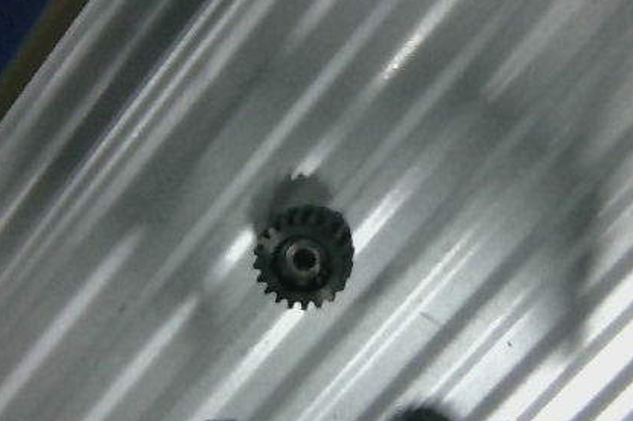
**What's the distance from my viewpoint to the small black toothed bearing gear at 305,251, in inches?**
6.0

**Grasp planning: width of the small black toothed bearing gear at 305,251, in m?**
0.021

